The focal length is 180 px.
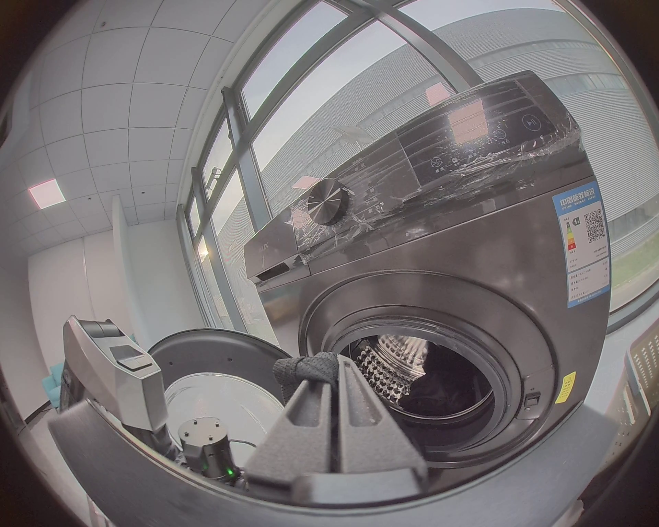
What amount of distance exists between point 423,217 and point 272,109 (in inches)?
64.93

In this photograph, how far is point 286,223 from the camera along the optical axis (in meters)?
0.291

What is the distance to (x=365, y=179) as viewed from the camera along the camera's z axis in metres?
0.191

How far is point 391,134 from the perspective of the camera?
6.58 inches

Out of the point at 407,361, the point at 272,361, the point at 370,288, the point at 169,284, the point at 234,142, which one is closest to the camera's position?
the point at 370,288

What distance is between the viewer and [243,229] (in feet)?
5.387

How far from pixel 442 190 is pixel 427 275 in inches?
3.48

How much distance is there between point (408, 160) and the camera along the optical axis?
0.157m

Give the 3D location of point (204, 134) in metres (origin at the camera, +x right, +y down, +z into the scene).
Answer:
(-1.717, -1.745, 1.780)

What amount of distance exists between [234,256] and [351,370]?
6.968 feet

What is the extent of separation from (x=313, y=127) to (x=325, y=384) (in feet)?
4.483

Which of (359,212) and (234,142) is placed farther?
(234,142)

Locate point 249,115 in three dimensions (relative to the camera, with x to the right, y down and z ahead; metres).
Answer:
(-0.785, -1.429, 1.336)

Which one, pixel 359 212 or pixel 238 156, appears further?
pixel 238 156

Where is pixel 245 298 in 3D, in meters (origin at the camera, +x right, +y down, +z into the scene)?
(-0.968, 0.408, 1.908)

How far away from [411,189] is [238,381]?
41.8 cm

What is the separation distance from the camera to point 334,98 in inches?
34.97

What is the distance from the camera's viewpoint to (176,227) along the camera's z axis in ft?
9.742

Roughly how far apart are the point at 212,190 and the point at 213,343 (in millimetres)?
2460

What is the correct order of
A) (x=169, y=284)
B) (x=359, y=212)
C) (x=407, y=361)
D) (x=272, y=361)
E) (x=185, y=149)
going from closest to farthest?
(x=359, y=212) < (x=272, y=361) < (x=407, y=361) < (x=185, y=149) < (x=169, y=284)

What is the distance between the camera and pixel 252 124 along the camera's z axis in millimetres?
1277

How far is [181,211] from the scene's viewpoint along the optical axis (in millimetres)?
2923

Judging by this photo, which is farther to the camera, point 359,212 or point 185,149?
point 185,149
